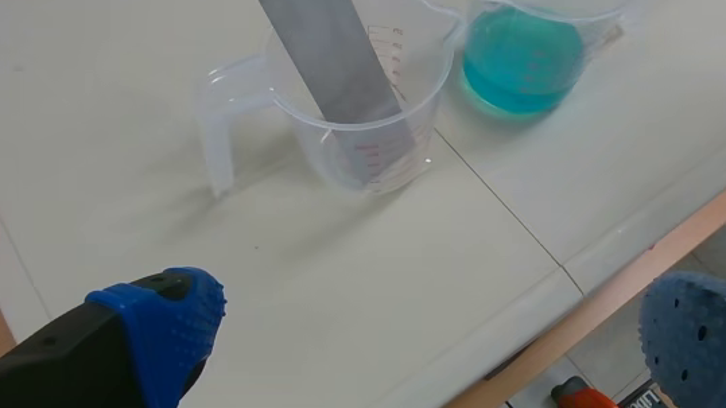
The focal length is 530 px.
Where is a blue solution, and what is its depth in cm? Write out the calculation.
Position in the image: (523, 59)
Edges: (466, 47), (576, 79)
Size in the image = sqrt((576 - 466)**2 + (79 - 47)**2) = 115 px
True size ~ 7.3 cm
Distance from the camera = focal length * true size / size in the image = 530 * 7.3 / 115 = 33.6 cm
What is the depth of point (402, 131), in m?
0.28
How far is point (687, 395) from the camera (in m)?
0.10
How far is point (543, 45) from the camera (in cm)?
30.0
